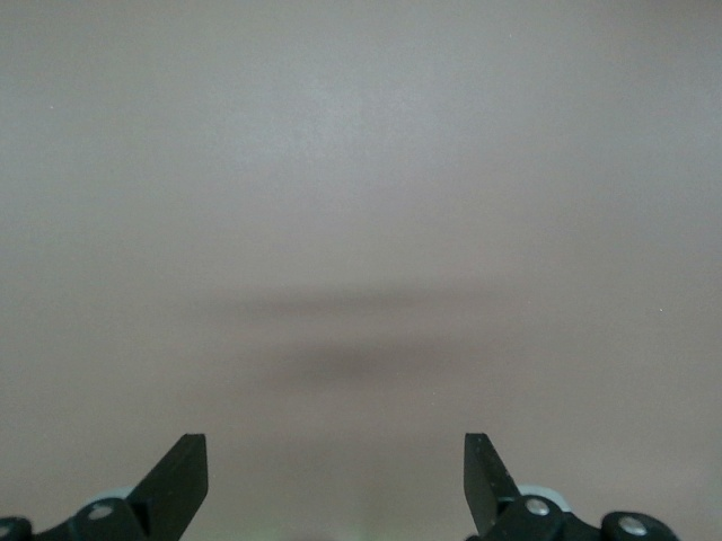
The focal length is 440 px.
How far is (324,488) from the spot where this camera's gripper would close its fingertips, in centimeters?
54.7

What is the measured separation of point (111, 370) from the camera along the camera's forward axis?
1.968ft

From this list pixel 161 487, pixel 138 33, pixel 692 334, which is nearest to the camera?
pixel 161 487

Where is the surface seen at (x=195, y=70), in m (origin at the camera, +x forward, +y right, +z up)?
(0.529, -0.206, 0.250)

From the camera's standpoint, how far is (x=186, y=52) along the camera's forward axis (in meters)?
0.524

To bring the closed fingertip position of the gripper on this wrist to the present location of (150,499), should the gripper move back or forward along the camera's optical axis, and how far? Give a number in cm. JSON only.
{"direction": "back", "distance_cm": 4.9}

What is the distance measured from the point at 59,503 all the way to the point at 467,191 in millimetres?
736

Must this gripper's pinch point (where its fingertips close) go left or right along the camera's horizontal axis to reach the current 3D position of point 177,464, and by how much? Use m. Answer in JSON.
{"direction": "left", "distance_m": 0.045}

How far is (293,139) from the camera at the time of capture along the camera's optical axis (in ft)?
1.797

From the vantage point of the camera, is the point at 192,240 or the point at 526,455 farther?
the point at 526,455

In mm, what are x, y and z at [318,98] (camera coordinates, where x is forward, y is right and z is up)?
(539, -57, 219)

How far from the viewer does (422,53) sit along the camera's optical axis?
533mm

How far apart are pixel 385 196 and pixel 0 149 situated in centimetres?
48.3

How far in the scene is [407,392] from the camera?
62.0 cm

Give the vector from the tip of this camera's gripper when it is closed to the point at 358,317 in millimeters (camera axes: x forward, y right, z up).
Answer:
(432, 2, 5)

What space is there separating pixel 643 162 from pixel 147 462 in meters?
0.802

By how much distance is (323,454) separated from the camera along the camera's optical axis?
63.5 cm

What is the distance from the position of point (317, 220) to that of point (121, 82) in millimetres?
290

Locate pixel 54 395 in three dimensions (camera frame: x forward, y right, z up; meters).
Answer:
(0.605, -0.432, -0.167)

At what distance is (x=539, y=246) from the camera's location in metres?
0.584

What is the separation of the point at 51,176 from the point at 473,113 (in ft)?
1.767

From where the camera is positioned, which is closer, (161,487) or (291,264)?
(161,487)

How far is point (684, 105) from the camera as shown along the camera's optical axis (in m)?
0.554

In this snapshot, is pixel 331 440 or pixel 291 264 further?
pixel 331 440

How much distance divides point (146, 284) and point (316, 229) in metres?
0.239

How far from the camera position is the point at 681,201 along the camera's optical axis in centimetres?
57.8

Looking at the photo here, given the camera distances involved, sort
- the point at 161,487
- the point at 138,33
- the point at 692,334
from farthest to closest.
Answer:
the point at 692,334, the point at 138,33, the point at 161,487
